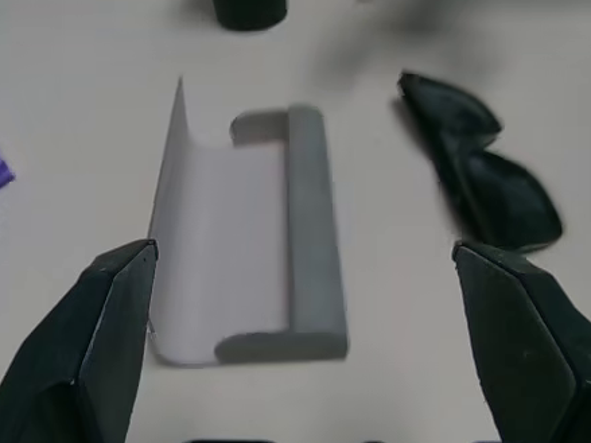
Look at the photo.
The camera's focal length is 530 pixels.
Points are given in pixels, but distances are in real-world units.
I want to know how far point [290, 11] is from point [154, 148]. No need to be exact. 0.19 m
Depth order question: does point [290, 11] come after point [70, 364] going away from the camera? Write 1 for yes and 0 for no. 1
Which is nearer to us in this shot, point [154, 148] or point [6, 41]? point [154, 148]
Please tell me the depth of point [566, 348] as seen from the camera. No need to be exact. 0.08 m
